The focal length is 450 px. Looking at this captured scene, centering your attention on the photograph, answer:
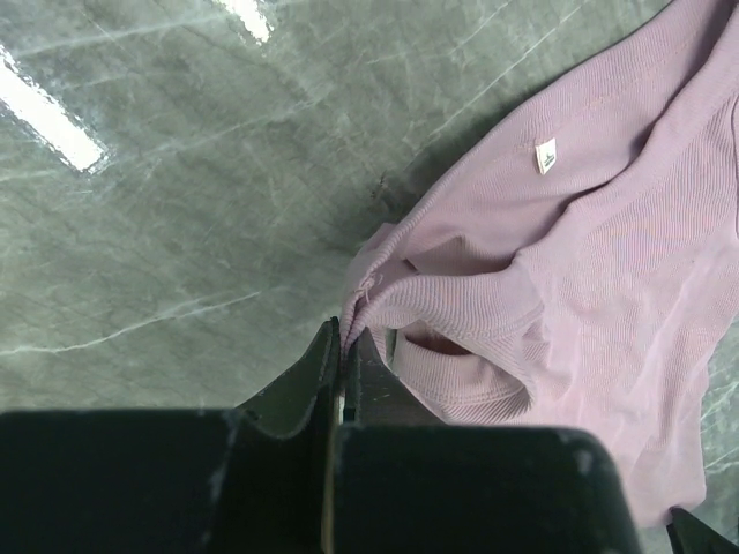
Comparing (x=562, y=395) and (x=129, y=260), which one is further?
(x=562, y=395)

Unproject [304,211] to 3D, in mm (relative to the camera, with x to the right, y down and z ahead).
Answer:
(-27, -29, 192)

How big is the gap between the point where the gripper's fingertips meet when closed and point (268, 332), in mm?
76

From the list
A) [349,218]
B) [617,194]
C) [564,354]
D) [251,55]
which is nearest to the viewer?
[251,55]

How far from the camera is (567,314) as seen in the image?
10.26 inches

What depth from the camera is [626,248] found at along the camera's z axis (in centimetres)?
25.6

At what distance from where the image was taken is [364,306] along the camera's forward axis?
6.42 inches

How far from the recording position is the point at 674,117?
0.738 feet

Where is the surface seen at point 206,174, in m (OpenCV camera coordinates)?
(-0.061, -0.040, 0.171)

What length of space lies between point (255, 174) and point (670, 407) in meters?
0.375

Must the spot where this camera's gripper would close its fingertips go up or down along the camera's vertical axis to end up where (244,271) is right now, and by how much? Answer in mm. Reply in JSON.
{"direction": "up", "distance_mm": 21}

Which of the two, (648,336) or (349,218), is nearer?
(349,218)

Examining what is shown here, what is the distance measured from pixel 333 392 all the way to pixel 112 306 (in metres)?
0.133

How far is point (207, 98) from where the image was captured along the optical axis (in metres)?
0.160

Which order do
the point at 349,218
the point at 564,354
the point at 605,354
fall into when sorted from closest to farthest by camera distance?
the point at 349,218
the point at 564,354
the point at 605,354

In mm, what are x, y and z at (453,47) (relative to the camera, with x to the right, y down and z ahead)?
(35, -94, 182)

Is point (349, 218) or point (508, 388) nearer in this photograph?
point (349, 218)

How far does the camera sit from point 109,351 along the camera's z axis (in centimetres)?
19.0

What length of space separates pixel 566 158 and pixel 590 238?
5.1 centimetres

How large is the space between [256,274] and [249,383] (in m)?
0.060

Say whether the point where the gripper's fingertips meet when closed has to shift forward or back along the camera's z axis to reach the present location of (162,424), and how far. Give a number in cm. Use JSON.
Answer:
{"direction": "back", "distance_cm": 11.6}

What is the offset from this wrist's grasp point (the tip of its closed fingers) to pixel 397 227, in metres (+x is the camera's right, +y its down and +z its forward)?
(0.018, -0.038, 0.032)

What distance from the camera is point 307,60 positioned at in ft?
0.542

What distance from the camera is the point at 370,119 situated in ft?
0.602

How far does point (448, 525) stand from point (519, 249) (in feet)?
0.688

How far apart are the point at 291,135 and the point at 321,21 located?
0.137ft

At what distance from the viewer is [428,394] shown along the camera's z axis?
0.766 ft
